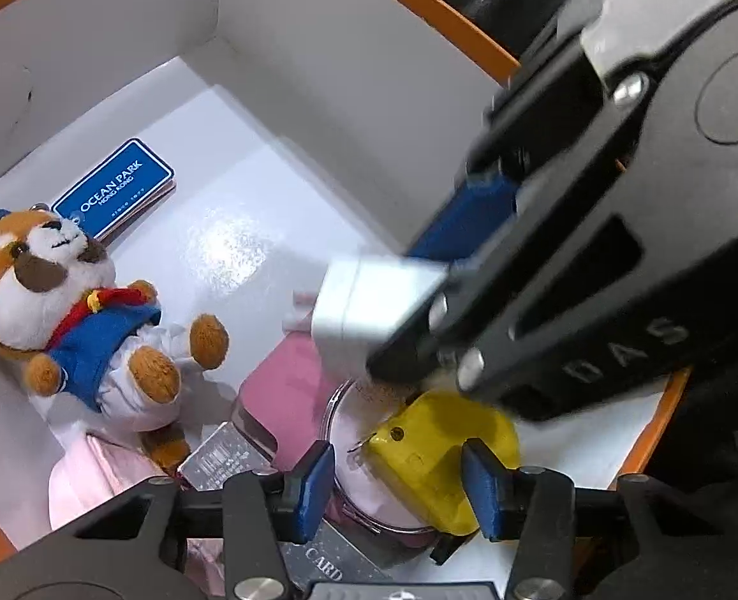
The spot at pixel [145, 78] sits 9 inches from the camera.
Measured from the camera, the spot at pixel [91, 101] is 8 inches away.
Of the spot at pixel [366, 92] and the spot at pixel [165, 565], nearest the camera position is the spot at pixel [165, 565].
